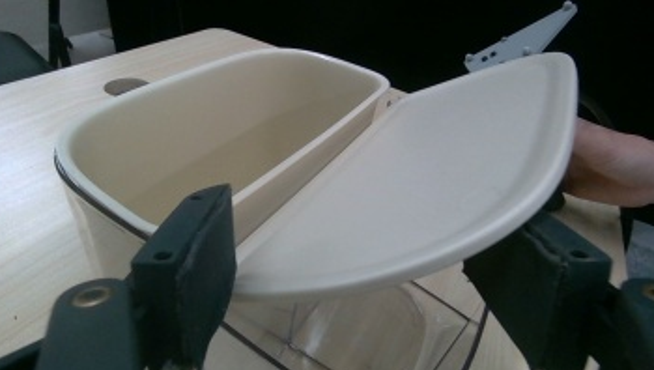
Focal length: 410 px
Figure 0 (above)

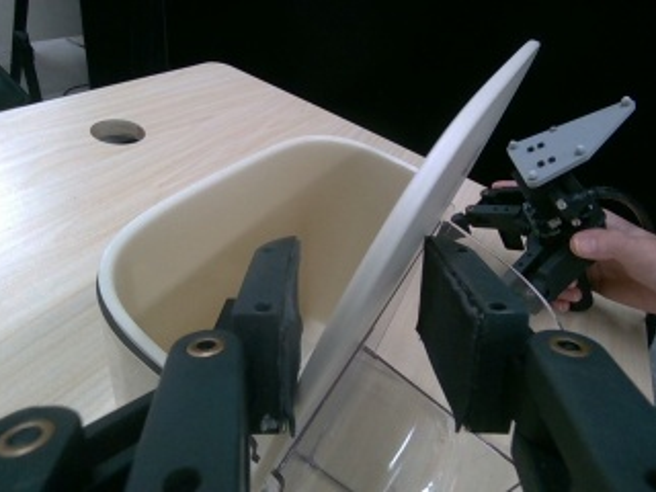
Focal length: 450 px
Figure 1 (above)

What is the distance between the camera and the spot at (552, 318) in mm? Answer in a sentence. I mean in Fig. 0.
It's 72mm away.
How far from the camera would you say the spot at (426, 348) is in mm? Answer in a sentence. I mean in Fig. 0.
The camera is 251mm from the spot at (426, 348).
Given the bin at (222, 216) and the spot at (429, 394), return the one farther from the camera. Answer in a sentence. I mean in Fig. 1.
The more distant is the spot at (429, 394).
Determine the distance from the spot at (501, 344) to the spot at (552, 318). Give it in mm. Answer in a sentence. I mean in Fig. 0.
I'd say 219mm.
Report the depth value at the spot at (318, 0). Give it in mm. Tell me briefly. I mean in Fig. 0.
About 993mm from the camera.
